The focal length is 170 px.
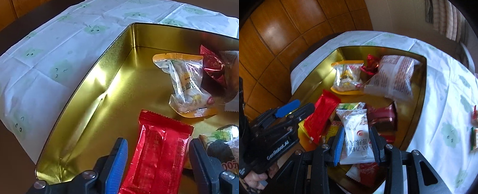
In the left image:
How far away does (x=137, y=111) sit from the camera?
22.1cm

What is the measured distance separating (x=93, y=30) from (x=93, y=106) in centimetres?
24.1

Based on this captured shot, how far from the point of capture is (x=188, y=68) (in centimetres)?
20.4

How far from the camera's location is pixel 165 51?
293 mm

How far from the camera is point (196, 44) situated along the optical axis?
260 millimetres

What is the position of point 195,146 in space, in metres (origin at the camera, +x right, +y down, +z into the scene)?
(0.048, 0.033, 0.099)

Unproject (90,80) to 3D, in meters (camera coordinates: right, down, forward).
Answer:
(-0.037, -0.020, 0.212)

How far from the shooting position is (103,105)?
0.235 meters

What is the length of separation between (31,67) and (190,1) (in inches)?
55.40

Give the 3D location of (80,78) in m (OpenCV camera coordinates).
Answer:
(-0.066, -0.031, 0.282)

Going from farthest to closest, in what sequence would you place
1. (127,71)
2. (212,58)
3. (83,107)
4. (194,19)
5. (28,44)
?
(28,44) > (194,19) > (127,71) > (212,58) > (83,107)

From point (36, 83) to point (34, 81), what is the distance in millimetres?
12

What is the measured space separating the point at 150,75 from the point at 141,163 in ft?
0.481

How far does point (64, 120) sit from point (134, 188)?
0.099 meters

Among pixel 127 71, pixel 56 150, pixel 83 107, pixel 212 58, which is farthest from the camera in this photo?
pixel 127 71

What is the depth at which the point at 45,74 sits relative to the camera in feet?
1.004

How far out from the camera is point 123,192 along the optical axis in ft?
0.472

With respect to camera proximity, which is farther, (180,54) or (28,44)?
(28,44)

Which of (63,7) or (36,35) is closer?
(36,35)

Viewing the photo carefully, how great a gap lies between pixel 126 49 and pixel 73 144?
17.8 centimetres

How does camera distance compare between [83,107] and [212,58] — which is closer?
[83,107]

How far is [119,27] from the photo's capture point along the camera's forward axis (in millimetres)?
385

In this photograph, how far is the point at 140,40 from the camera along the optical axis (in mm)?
301
